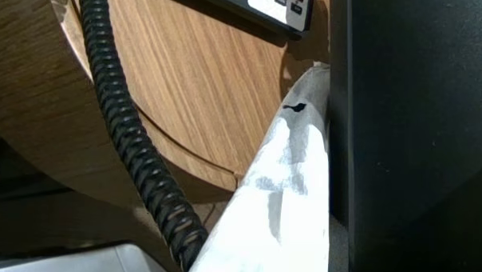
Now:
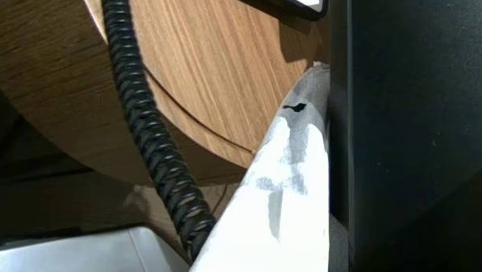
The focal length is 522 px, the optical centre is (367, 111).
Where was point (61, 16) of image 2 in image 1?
[39, 42]
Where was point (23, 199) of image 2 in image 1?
[9, 217]
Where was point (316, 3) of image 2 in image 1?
[298, 22]
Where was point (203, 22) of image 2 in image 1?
[184, 45]
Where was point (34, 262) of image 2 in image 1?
out of view
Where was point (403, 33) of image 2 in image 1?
moved
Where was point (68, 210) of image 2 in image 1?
[55, 227]
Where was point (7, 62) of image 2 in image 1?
out of view
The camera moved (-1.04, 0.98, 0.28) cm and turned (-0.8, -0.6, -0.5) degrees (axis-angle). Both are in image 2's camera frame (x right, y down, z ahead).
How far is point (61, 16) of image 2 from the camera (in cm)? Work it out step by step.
Same point in image 1: (39, 42)
Lens distortion: small
With the camera's turn undone = (39, 42) rotated by (0.8, 0.6, 0.5) degrees = (47, 32)
Parallax in y = 32 - 16 = 16 px
Pixels from centre = 32 - 111 = -79 px
Depth = (focal length * move down - pixels from centre * move ahead) / parallax = (522 * 0.98 - (-79) * 0.28) / 16 = (511.56 - (-22.12)) / 16 = 533.68 / 16 = 33.4 cm
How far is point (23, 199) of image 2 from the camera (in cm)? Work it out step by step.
Same point in image 1: (9, 217)
Lens distortion: small
With the camera's turn undone = (9, 217) rotated by (0.8, 0.6, 0.5) degrees = (17, 206)
Parallax in y = 206 - 199 = 7 px, too small to triangulate
Estimated depth: about 82.9 cm
